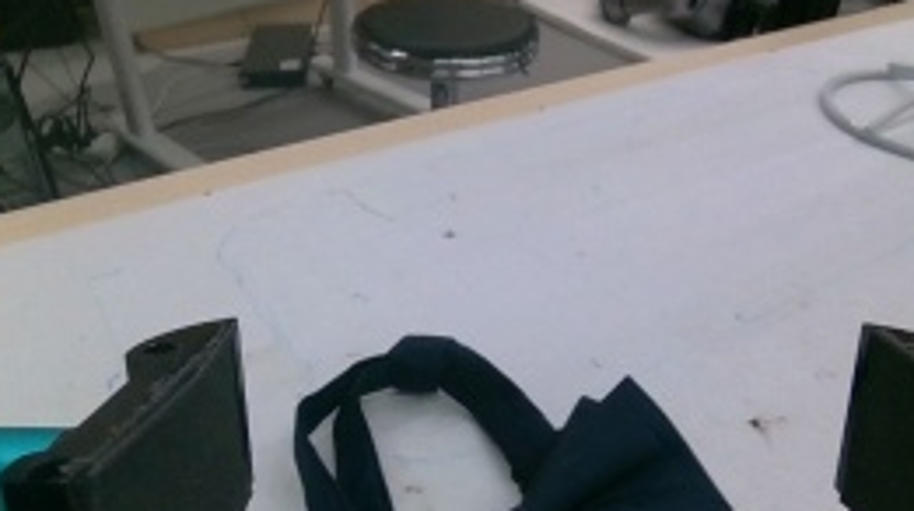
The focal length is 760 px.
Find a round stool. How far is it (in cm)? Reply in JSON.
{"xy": [439, 36], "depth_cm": 120.7}
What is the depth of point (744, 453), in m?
0.24
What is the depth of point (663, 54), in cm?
225.6
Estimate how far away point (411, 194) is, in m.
0.37
